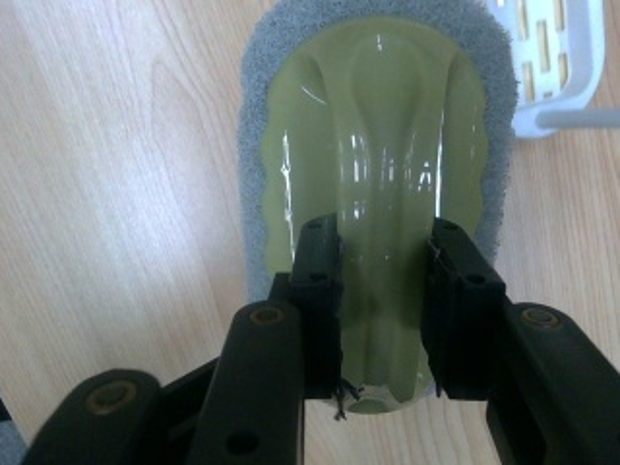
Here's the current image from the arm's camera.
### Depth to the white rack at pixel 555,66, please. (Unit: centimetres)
18.6 centimetres

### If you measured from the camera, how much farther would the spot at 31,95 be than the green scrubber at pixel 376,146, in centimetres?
10.1 centimetres

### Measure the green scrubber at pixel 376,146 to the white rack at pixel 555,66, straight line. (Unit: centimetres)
15.3 centimetres

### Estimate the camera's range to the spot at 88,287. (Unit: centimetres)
20.8 centimetres

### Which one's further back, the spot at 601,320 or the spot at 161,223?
The spot at 601,320

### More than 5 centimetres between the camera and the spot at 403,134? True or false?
True

